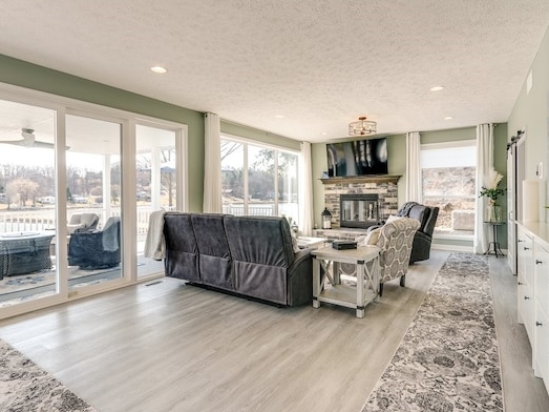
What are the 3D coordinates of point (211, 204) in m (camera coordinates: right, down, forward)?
(-1.04, -0.03, 5.34)

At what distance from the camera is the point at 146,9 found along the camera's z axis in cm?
238

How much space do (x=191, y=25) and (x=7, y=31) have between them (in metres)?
1.57

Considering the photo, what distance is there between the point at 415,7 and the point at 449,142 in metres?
5.16

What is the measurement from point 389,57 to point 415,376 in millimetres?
2836

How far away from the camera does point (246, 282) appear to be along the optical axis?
363 centimetres

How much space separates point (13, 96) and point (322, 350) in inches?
151

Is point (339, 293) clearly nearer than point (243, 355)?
No

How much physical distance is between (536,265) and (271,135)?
19.1 feet

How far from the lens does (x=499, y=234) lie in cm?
642

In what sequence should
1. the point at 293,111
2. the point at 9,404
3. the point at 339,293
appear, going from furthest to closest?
the point at 293,111
the point at 339,293
the point at 9,404

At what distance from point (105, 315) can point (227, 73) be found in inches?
114

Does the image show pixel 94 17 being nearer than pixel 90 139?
Yes

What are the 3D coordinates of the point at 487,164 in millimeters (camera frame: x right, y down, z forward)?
(4122, -808, 6305)

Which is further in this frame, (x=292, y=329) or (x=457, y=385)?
(x=292, y=329)

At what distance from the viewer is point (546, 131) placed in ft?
9.27

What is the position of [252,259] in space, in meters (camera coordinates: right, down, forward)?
(-0.24, 0.58, 3.55)

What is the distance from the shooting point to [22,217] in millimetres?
3366

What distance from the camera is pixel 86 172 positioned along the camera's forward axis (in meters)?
3.91

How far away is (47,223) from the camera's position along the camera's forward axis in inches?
140

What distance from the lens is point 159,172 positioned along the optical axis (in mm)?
4801

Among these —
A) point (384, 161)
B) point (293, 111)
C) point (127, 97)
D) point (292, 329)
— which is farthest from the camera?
point (384, 161)

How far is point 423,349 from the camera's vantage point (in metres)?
2.54
